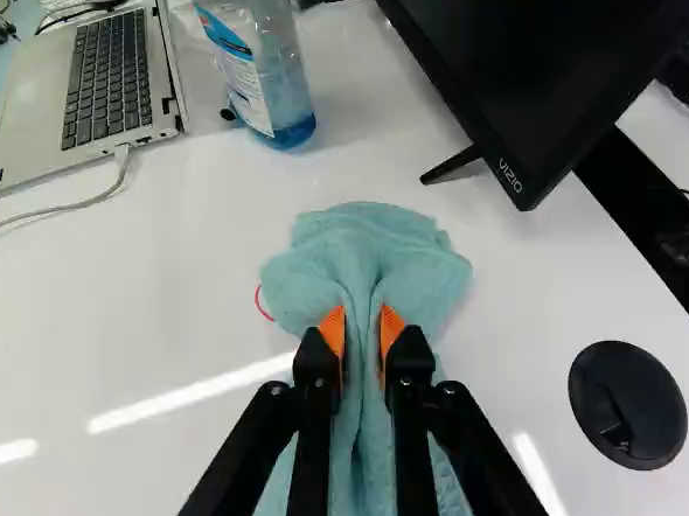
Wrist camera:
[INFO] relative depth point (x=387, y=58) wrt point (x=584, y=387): 188 mm
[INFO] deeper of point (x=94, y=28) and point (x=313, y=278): point (x=94, y=28)
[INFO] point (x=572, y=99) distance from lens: 155 mm
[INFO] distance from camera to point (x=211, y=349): 226 mm
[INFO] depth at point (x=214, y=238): 272 mm
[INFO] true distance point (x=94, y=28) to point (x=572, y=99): 623 mm
